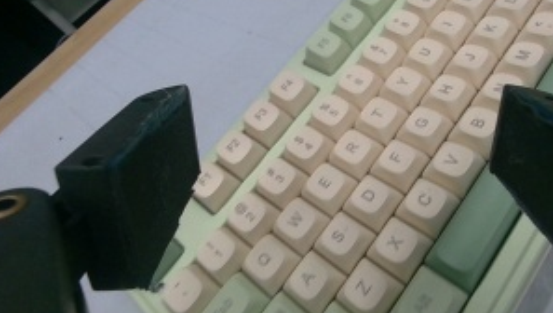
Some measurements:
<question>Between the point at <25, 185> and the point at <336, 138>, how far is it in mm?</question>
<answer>243 millimeters</answer>
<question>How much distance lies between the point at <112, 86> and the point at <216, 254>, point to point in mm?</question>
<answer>216 millimeters</answer>
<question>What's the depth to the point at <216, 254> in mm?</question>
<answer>165 millimeters</answer>
